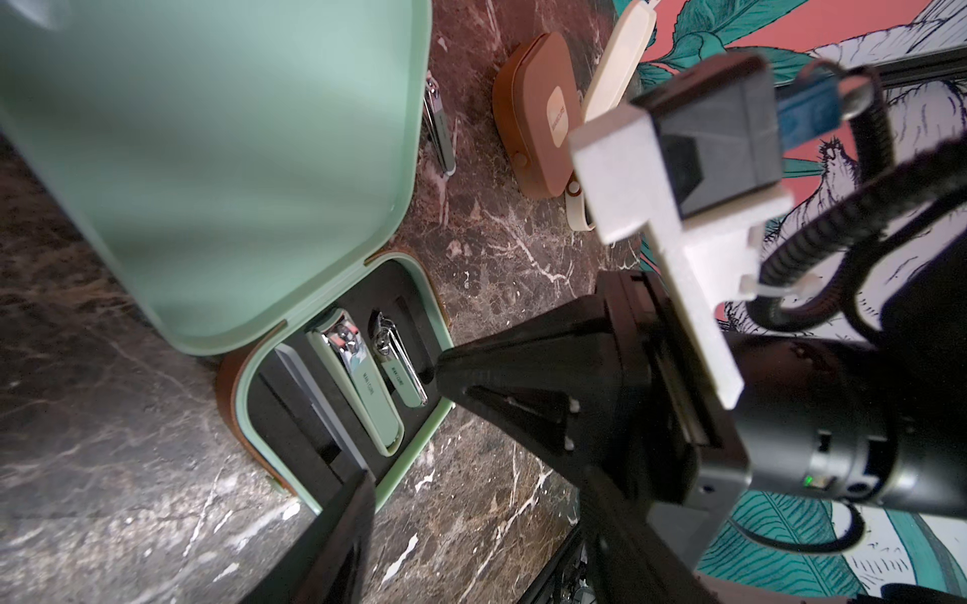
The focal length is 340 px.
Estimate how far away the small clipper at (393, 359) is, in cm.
19.6
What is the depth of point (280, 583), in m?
0.059
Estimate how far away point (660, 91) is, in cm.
8.3
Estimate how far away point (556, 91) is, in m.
0.290
